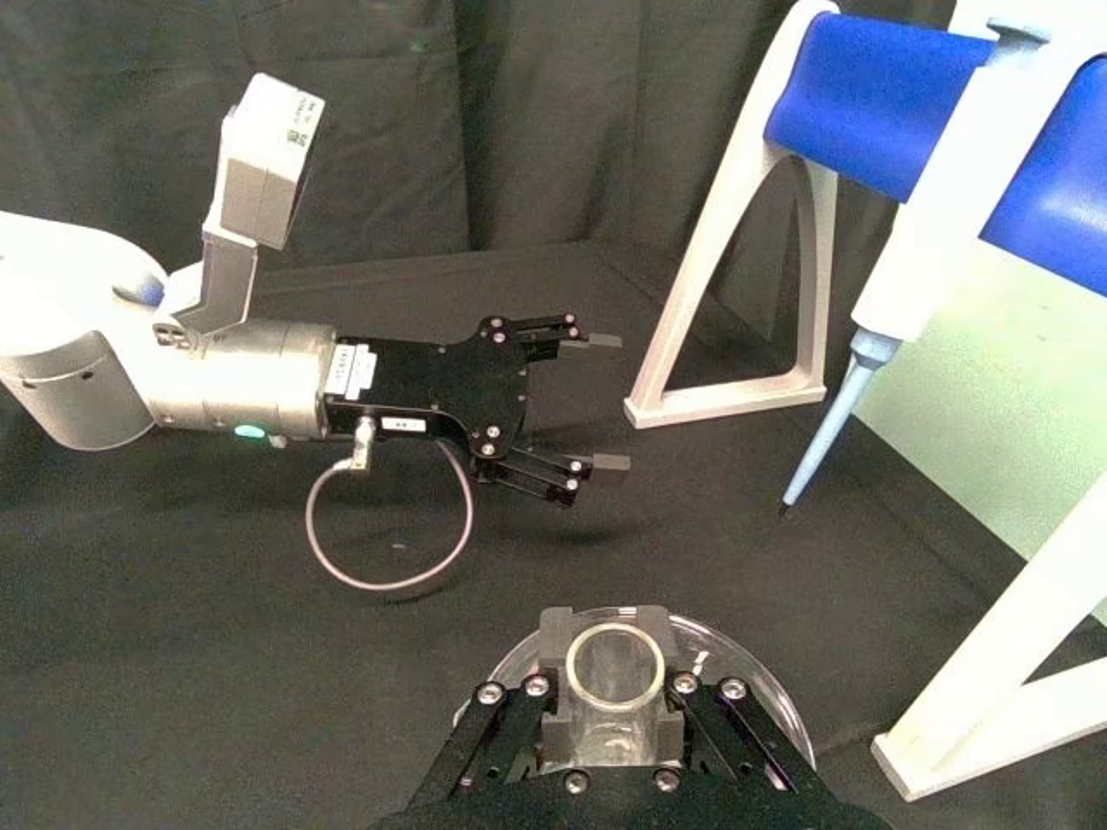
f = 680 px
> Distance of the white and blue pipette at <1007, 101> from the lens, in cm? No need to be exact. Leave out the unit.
24
